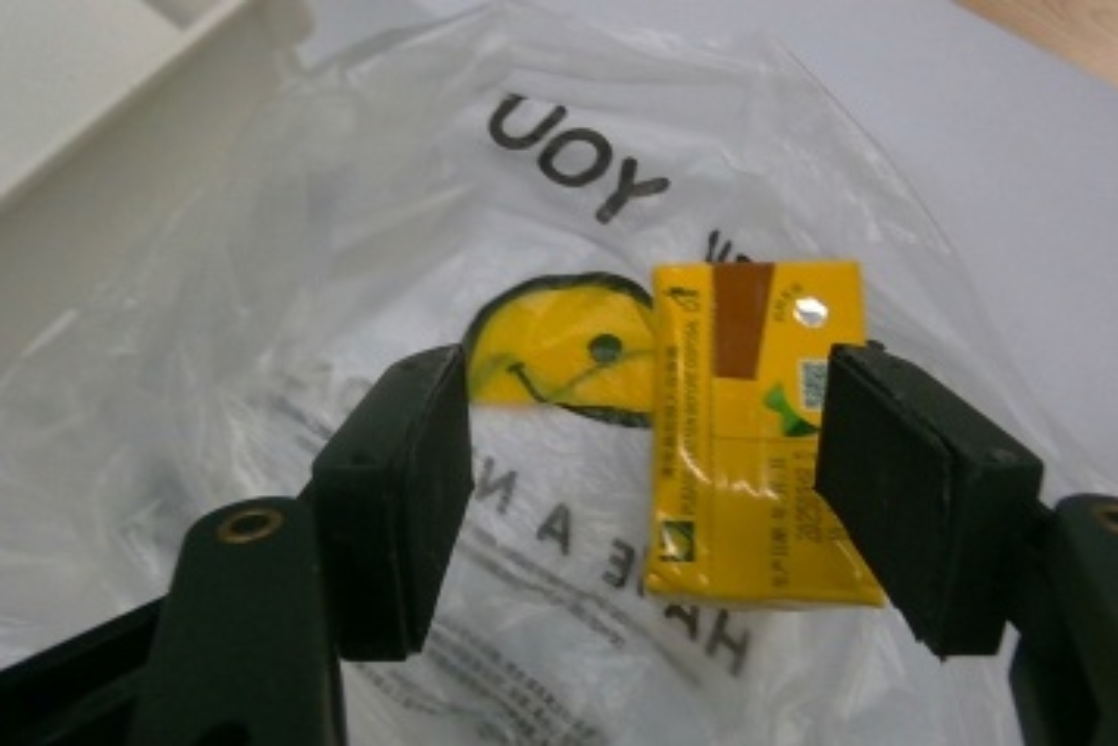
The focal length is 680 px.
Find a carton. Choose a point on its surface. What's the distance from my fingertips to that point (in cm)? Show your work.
Where the fingertips would meet: at (661, 413), depth ≈ 11.2 cm
Carton: at (751, 454), depth ≈ 13.3 cm
Ahead = object depth - fingertip depth = 13.3 - 11.2 = 2.1 cm
Right of the fingertips ≈ 1.9 cm
Down from the fingertips ≈ 0.9 cm
Straight-line distance = √(ahead² + right² + down²) = √(2.1² + 1.9² + 0.9²) = 3.0 cm
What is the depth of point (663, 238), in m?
0.247
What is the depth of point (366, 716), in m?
0.206
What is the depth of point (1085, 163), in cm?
25.0
